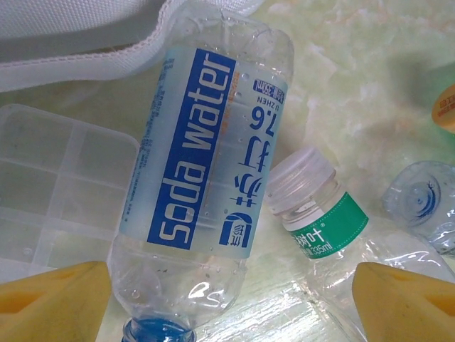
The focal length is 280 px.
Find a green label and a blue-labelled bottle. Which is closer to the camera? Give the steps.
Green label: at (330, 233), depth ≈ 13.4 cm
Blue-labelled bottle: at (183, 240), depth ≈ 10.3 cm
Compare the depths: 10.3 < 13.4
Closer to the camera: blue-labelled bottle
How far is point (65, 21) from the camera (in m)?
0.099
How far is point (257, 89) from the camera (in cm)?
10.9
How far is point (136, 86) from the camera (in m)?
0.155
